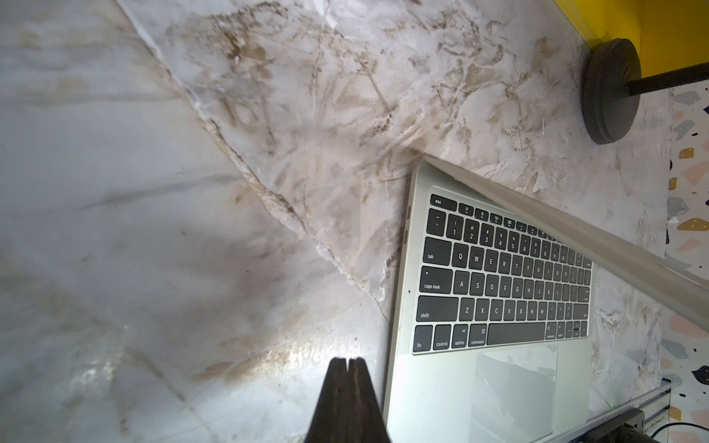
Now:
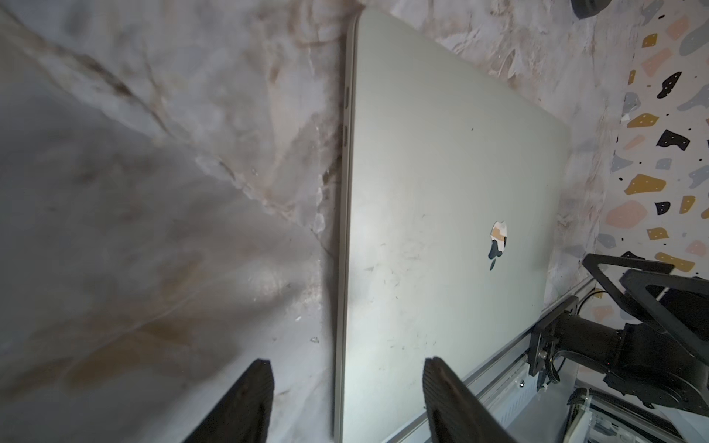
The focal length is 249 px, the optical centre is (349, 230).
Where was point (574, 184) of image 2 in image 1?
[618, 282]
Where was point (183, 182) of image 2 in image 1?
[307, 260]
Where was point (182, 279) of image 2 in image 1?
[295, 322]
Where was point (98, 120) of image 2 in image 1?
[277, 225]
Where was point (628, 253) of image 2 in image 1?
[705, 367]
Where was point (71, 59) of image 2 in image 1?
[274, 196]
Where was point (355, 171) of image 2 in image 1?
[409, 259]
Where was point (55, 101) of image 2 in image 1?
[263, 216]
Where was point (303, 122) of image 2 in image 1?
[378, 226]
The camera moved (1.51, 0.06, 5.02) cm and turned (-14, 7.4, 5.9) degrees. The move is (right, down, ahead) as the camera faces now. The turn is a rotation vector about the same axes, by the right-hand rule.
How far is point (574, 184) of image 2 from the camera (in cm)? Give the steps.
Same point in image 1: (618, 282)
Lens distortion: small
With the camera's turn undone = (618, 282) rotated by (14, -7.4, -5.9) degrees = (556, 195)
Parallax in x = 556 - 574 = -18 px
Pixels from centre = 556 - 349 = 207 px
Depth = (focal length * move right - pixels from centre * move ahead) / parallax = (249 * 1.51 - 207 * 5.02) / (-18) = (375.99 - 1039.14) / (-18) = -663.15 / (-18) = 36.8 cm
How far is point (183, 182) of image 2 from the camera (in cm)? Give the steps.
Same point in image 1: (307, 260)
Lens distortion: small
With the camera's turn undone = (307, 260) rotated by (14, -7.4, -5.9) degrees = (273, 205)
Parallax in x = 273 - 183 = 90 px
Pixels from centre = 273 - 349 = -76 px
Depth = (focal length * move right - pixels from centre * move ahead) / parallax = (249 * 1.51 - (-76) * 5.02) / 90 = (375.99 - (-381.52)) / 90 = 757.51 / 90 = 8.4 cm
